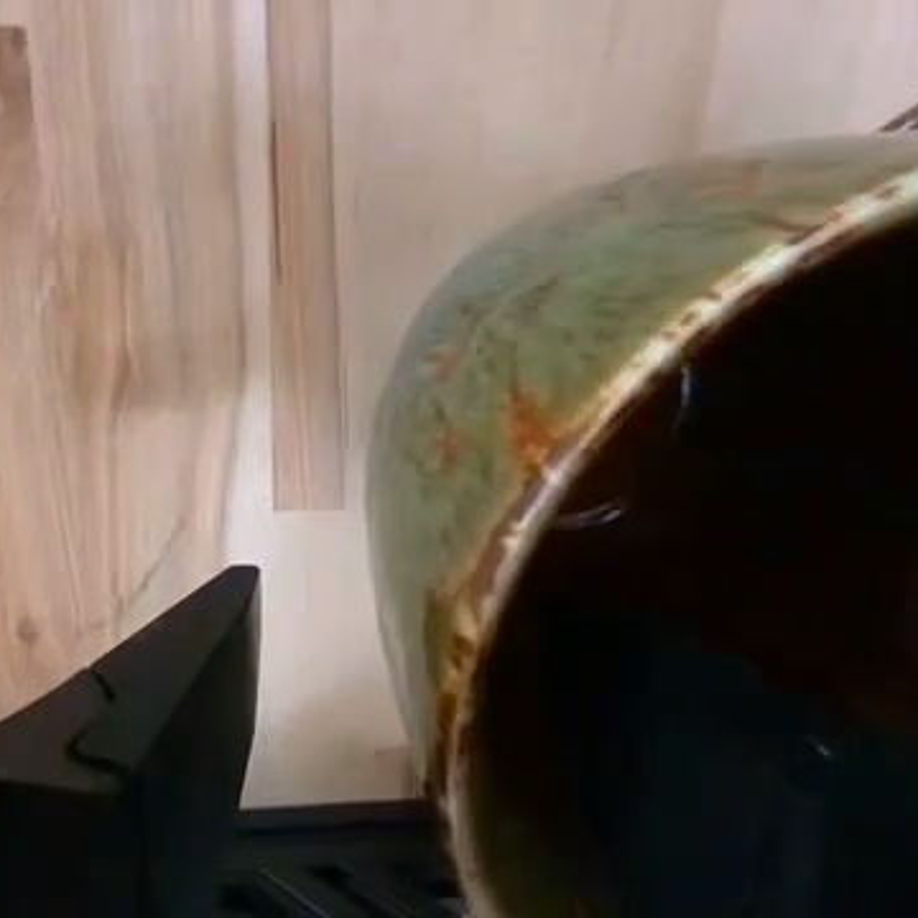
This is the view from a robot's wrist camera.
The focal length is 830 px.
Q1. how far r the fingers from the mug at 761,409
[inches] No need to be exact. Number only.
A1. 4

